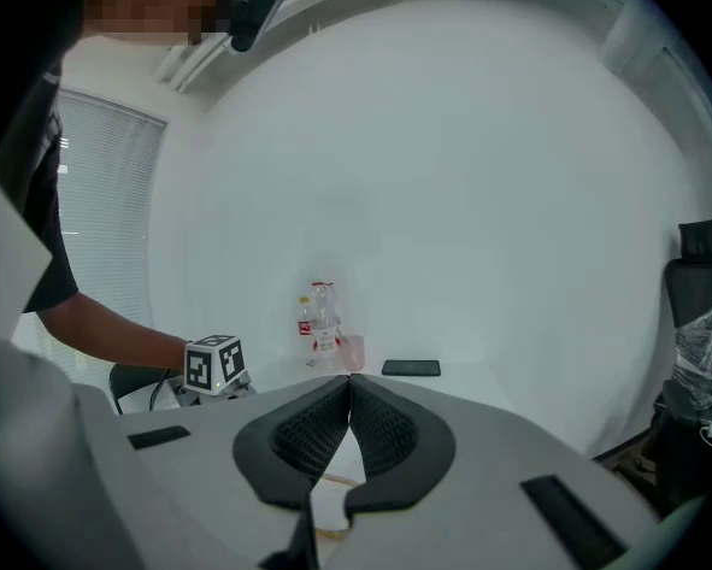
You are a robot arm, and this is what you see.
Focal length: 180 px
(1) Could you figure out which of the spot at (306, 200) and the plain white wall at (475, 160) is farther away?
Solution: spot at (306, 200)
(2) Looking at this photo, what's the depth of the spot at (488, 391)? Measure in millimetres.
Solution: 330
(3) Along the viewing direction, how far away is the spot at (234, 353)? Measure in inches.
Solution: 9.5
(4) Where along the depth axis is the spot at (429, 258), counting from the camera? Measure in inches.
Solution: 19.3
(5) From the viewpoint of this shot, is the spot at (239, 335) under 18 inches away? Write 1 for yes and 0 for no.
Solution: 0
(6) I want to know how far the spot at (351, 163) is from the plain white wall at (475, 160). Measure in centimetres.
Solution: 38.8
